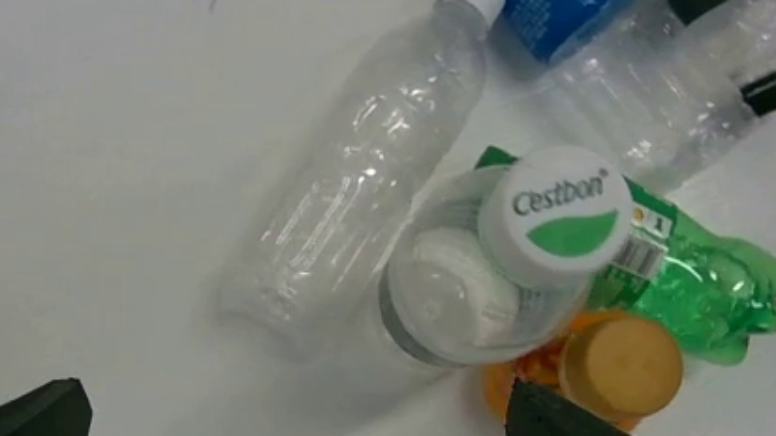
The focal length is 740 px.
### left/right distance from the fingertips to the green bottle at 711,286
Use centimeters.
right: 19.1

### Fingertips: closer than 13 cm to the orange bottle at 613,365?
No

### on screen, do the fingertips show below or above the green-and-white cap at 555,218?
Below

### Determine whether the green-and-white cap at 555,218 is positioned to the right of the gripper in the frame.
Yes

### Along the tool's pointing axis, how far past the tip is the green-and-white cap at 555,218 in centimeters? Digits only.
4.1

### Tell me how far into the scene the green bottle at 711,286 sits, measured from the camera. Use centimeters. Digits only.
34.4

